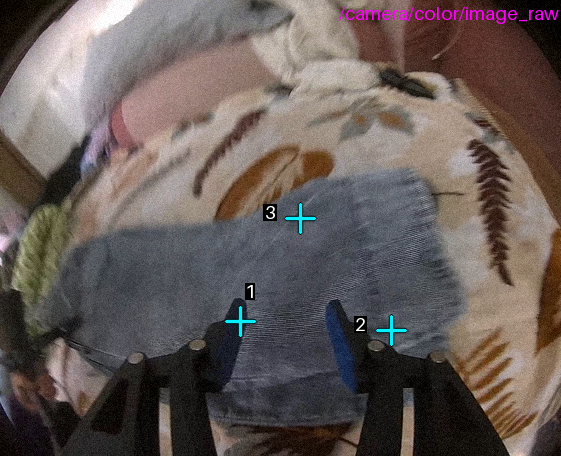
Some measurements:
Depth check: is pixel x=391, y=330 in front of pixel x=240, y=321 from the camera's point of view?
Nope.
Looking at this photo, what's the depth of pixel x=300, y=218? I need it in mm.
195
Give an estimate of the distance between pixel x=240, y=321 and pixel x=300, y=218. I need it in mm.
117
